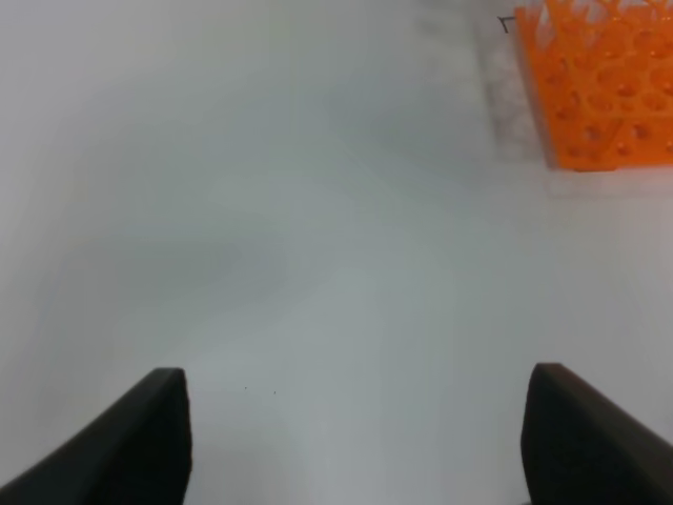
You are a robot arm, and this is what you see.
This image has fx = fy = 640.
What is the fingertip distance to the rack at <605, 84> in mm? No need to be exact. Just the number. 384
